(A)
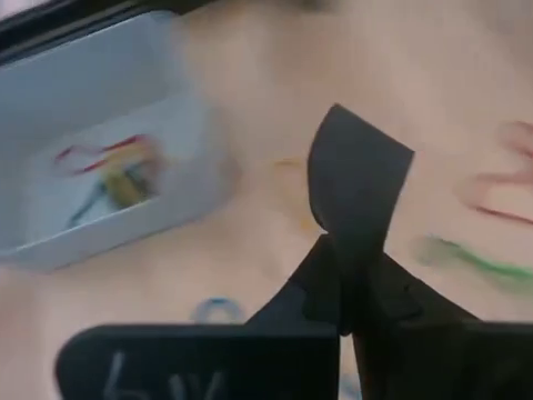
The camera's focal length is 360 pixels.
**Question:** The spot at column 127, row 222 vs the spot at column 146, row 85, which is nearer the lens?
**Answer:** The spot at column 127, row 222.

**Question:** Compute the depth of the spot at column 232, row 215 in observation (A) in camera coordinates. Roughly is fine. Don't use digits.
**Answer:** Eleven inches.

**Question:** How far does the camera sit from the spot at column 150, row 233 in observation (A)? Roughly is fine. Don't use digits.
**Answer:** Eleven inches.

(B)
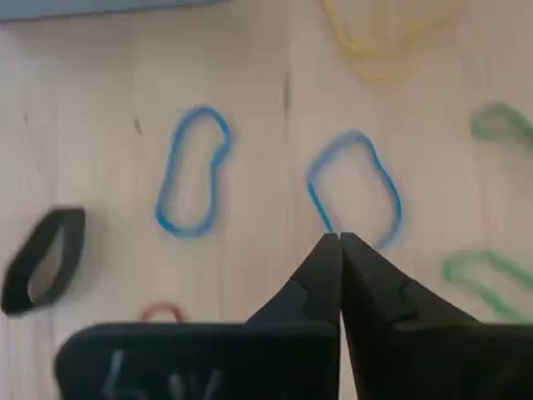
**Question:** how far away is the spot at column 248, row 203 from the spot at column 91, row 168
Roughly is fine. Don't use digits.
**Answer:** Four inches.

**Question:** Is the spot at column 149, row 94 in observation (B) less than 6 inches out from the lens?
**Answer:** No.

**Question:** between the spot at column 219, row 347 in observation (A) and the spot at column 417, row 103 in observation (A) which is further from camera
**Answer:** The spot at column 417, row 103 in observation (A).

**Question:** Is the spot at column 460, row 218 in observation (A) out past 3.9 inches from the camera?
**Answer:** Yes.

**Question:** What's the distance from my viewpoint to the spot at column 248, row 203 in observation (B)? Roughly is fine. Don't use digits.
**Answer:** Eight inches.

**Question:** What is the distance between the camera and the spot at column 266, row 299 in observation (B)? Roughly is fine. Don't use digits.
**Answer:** Eight inches.

